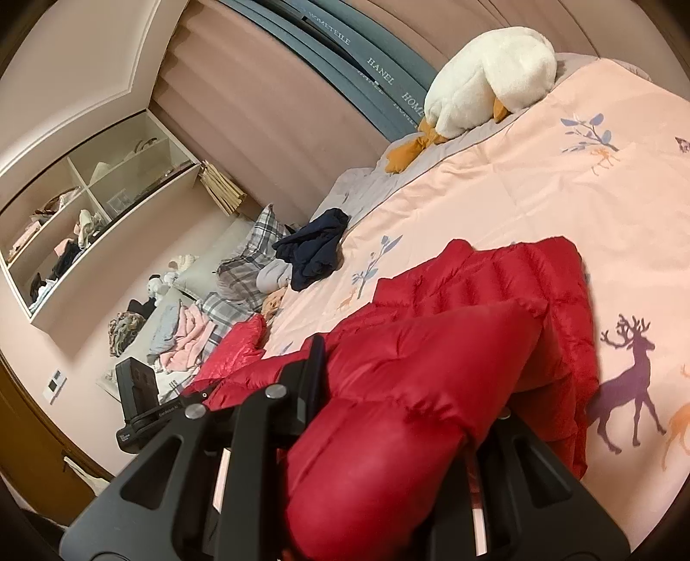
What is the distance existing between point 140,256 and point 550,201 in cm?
198.4

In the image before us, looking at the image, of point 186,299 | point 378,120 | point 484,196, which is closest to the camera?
point 484,196

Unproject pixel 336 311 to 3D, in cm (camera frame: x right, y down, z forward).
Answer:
(-2.4, 8.7, 61.7)

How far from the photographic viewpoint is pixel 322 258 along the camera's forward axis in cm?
83.0

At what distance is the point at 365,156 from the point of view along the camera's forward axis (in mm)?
1374

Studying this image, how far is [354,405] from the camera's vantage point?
6.7 cm

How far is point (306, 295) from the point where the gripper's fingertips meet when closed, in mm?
775

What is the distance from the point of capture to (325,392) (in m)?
0.084

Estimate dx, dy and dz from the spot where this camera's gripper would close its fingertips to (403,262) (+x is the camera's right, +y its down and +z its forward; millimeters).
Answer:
(115, -61, 412)

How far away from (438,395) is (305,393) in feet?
0.141

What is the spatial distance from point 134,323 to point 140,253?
0.546 m

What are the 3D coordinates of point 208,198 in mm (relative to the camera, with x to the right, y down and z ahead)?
(-1077, -588, 1815)

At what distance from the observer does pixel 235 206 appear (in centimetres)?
169.3

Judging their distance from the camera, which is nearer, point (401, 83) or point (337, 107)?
point (401, 83)

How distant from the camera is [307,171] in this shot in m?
1.551

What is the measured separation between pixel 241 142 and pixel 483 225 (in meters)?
1.650

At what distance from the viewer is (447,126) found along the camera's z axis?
631mm

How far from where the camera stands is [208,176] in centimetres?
161.8

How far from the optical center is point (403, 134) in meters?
1.208

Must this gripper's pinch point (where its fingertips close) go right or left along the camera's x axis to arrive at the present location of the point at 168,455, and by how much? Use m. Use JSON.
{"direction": "left", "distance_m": 0.051}

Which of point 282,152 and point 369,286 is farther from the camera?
point 282,152

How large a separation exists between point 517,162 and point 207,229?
6.203ft

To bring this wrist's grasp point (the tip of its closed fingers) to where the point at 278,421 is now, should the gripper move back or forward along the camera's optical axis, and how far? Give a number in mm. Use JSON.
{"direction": "back", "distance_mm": 59}

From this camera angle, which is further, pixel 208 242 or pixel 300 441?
pixel 208 242

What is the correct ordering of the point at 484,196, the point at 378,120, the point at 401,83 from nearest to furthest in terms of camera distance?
the point at 484,196
the point at 401,83
the point at 378,120

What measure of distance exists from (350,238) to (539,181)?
1.909 ft

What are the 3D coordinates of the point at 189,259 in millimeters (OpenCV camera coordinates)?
(-997, -92, 1476)
